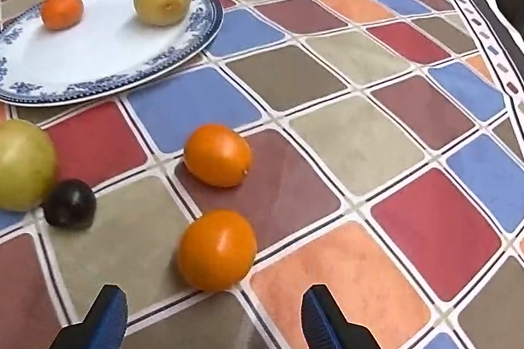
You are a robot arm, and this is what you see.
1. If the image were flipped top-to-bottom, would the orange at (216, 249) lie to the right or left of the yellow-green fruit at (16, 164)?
Right
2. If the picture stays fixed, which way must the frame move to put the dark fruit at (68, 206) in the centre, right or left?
Left
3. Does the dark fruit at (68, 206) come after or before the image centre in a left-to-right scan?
Before
